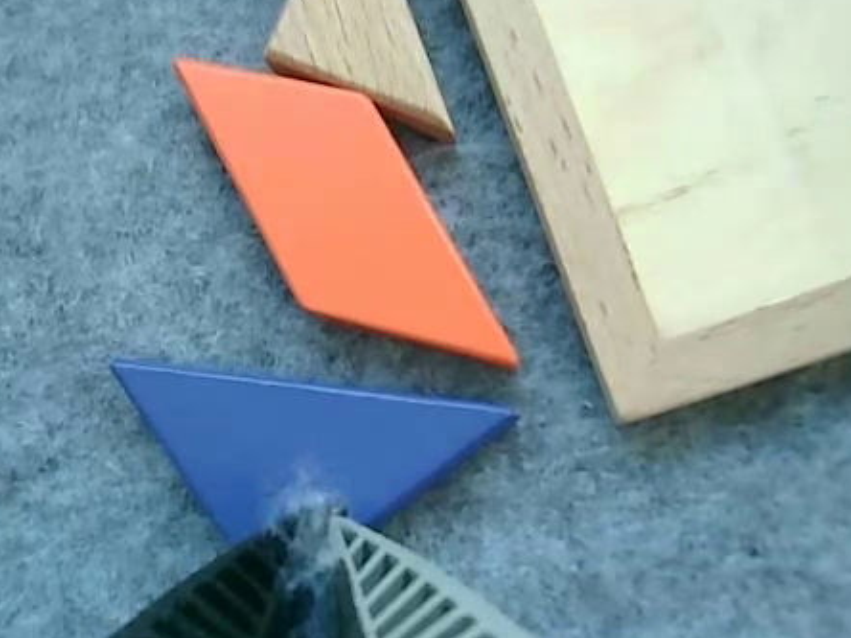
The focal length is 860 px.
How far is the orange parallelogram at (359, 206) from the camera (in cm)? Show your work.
Physical span ≈ 2.5 cm
Edge pixels: (275, 255), (413, 175)
Span in the image = √((413 − 275)² + (255 − 175)²) = 160 px
Distance = focal length × physical span ÷ span in the image = 860 × 2.5 ÷ 160 = 13.4 cm
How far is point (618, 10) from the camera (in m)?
0.136
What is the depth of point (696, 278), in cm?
12.9
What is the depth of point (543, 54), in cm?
13.2
